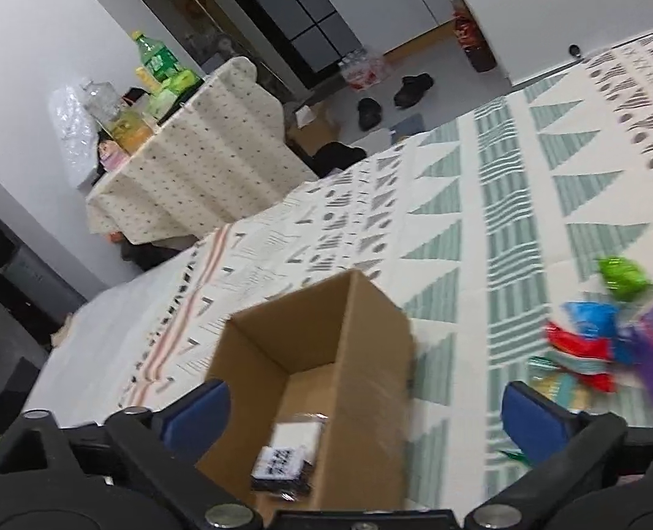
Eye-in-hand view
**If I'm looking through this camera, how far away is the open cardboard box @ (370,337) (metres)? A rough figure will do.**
0.32 m.

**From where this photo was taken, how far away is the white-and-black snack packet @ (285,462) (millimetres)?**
330 mm.

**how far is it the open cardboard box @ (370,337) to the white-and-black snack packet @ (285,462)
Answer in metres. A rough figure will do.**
0.12 m.

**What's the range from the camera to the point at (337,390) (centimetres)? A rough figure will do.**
27 cm.

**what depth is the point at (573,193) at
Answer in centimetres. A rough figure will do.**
39 cm.

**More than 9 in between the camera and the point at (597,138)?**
Yes.

